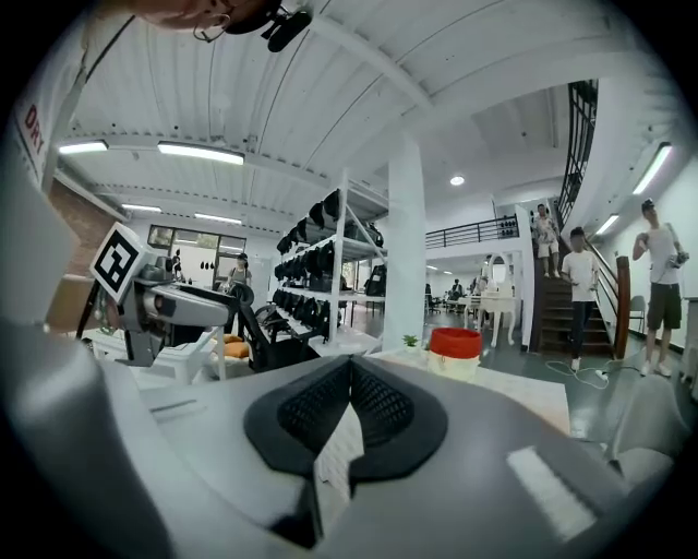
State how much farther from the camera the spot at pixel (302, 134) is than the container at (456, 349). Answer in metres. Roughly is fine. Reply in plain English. The depth of the spot at pixel (302, 134) minus the depth of the container at (456, 349) comes out to 1.2 m.
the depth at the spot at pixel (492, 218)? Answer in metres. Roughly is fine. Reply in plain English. The range from the camera to the spot at pixel (492, 218) is 5.2 m.
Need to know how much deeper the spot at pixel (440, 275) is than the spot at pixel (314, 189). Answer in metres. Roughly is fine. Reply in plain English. The spot at pixel (440, 275) is farther from the camera than the spot at pixel (314, 189) by 3.8 m.
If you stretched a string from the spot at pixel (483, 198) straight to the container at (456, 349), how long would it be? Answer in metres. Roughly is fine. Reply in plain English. Measured point to point, the spot at pixel (483, 198) and the container at (456, 349) are 7.8 m apart.
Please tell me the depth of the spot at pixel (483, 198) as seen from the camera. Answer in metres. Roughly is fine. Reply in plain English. The spot at pixel (483, 198) is at a depth of 5.4 m.
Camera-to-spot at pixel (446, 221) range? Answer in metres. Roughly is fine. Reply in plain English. The spot at pixel (446, 221) sits 6.6 m from the camera.
